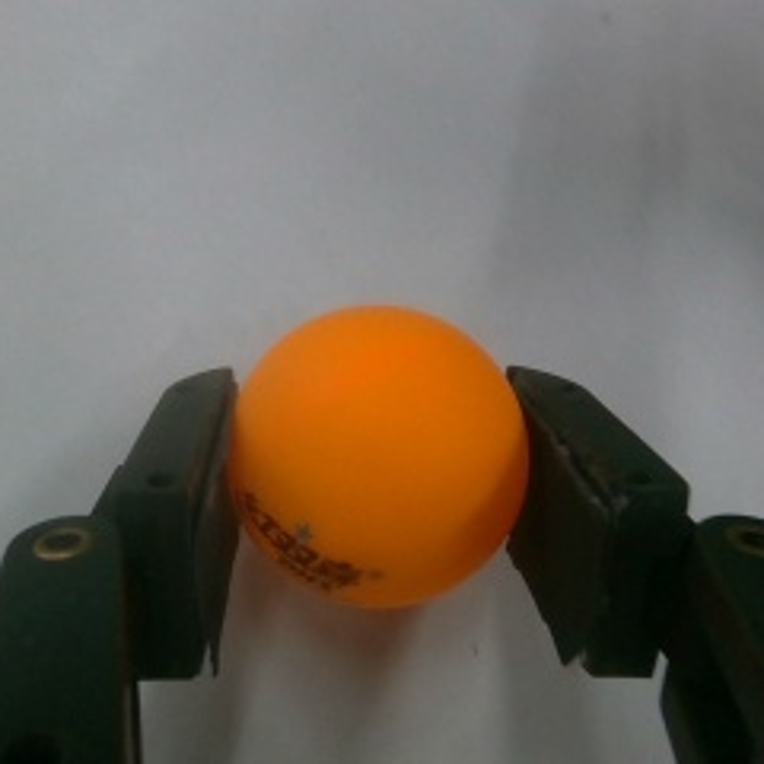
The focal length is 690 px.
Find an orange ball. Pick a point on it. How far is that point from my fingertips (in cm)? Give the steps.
Where the fingertips would meet: at (361, 428), depth ~ 11.4 cm
Orange ball: at (380, 431), depth ~ 6.7 cm
Ahead = object depth - fingertip depth = 6.7 - 11.4 = -4.7 cm
Right of the fingertips ~ -0.2 cm
Down from the fingertips ~ -0.3 cm
Straight-line distance = sqrt(ahead**2 + right**2 + down**2) = sqrt((-4.7)**2 + (-0.2)**2 + (-0.3)**2) = 4.7 cm
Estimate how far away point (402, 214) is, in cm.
16.0
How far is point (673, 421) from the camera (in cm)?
14.0
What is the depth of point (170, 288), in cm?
13.8
